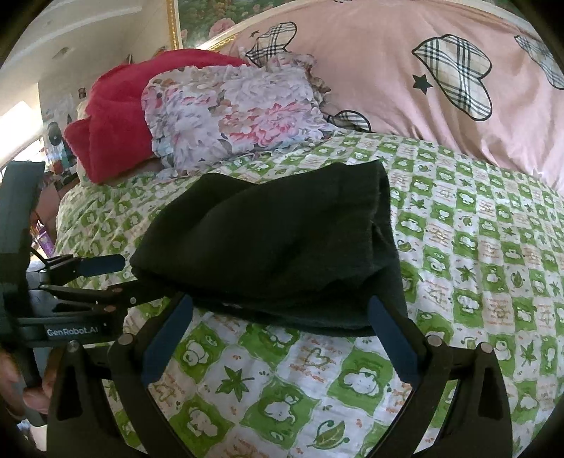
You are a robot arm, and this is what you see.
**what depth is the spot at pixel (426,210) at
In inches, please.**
About 9.6 in from the camera.

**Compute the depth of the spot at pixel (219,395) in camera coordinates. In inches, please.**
Approximately 4.7 in.

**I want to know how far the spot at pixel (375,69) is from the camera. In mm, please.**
Estimated at 335 mm.

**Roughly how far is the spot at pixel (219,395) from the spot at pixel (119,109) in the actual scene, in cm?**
Close to 56.5 cm.

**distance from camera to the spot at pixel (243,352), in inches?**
The depth is 5.8 in.

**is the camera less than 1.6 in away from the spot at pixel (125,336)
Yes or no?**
no

